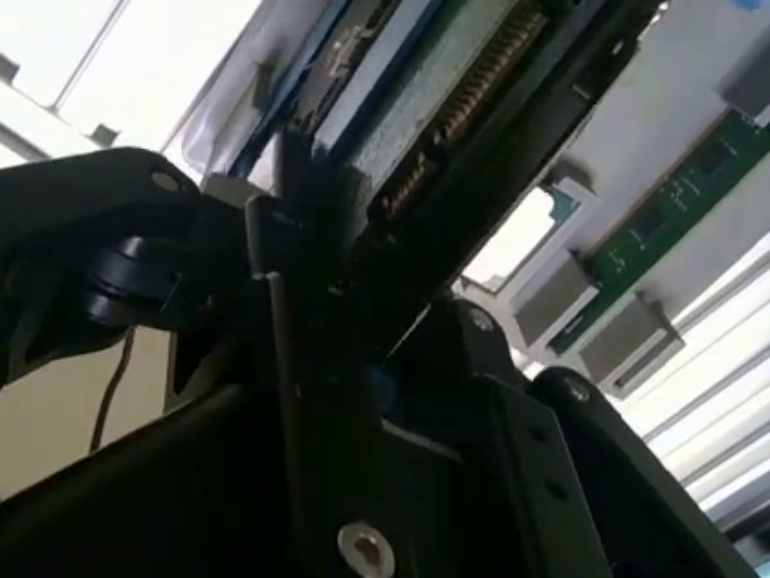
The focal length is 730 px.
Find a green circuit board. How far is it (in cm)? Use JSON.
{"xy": [736, 145], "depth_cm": 24.7}
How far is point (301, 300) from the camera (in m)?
0.102
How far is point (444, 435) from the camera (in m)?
0.104
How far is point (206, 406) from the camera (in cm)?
8.7
